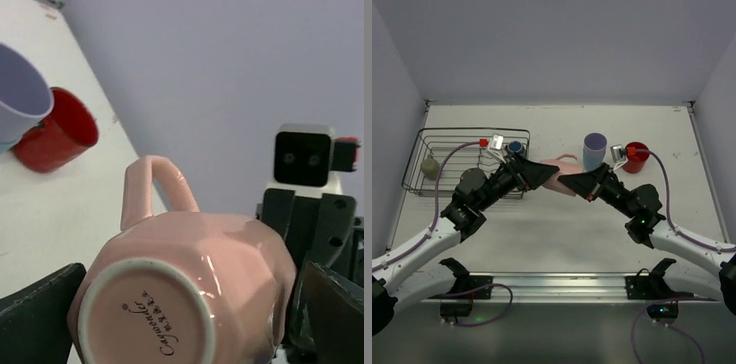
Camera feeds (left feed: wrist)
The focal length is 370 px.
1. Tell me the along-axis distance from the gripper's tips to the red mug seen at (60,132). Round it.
0.32 metres
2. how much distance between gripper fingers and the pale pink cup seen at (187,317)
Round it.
0.04 metres
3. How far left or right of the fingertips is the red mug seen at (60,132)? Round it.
Left by 0.18 metres
